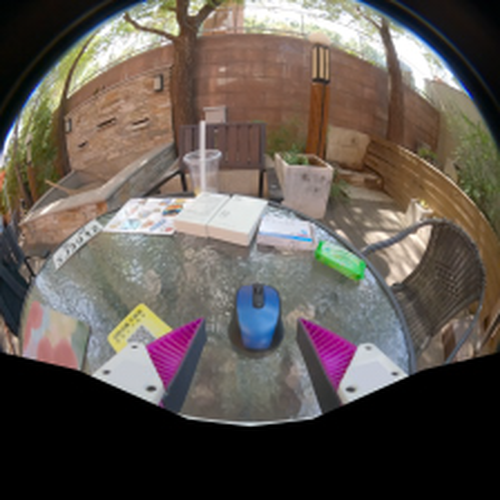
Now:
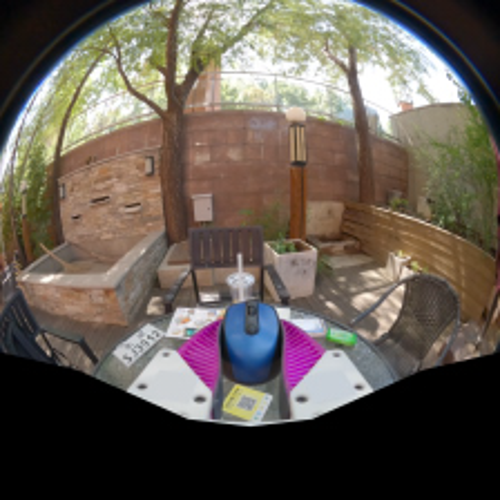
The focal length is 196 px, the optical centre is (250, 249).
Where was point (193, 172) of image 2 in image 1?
[205, 87]
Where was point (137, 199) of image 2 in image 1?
[144, 116]
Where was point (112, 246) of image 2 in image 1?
[119, 164]
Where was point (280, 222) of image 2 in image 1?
[298, 141]
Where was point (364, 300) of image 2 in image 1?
[378, 238]
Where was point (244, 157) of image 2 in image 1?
[263, 74]
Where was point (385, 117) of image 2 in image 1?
[419, 77]
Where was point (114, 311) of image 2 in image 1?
hidden
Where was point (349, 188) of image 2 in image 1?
[377, 124]
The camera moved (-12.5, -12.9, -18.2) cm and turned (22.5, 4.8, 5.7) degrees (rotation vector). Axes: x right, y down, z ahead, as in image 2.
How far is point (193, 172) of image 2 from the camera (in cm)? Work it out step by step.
Same point in image 1: (205, 87)
Lens distortion: too large to triangulate
Estimated depth: about 302.8 cm
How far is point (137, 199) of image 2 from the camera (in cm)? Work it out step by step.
Same point in image 1: (144, 116)
Lens distortion: too large to triangulate
Estimated depth: about 277.6 cm
